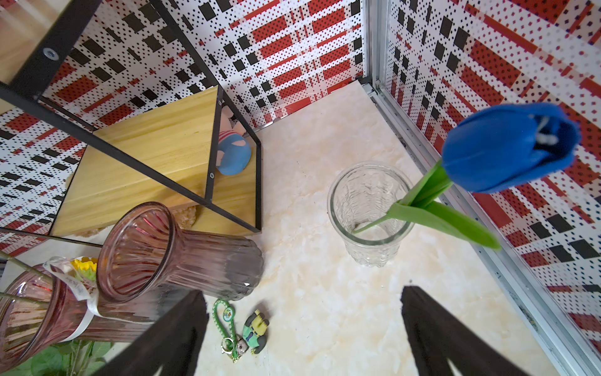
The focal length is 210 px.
> To close the horizontal gap between the pinkish vase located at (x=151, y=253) and the gripper by moving only the gripper, should it be shifted right or left?
Left.
> Is the strip of image to the left of the pinkish vase wider than the strip to its right?
No.
